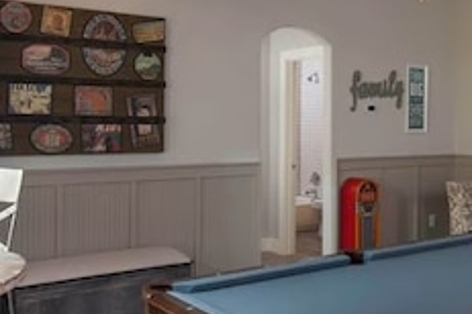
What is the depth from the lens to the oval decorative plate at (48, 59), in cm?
410.5
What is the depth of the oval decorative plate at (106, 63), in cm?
434.0
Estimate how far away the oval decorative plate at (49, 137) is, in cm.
413.3
